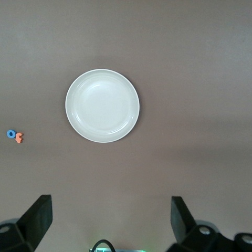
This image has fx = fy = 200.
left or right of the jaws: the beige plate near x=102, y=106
left
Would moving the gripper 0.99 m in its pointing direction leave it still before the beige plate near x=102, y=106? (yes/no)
no
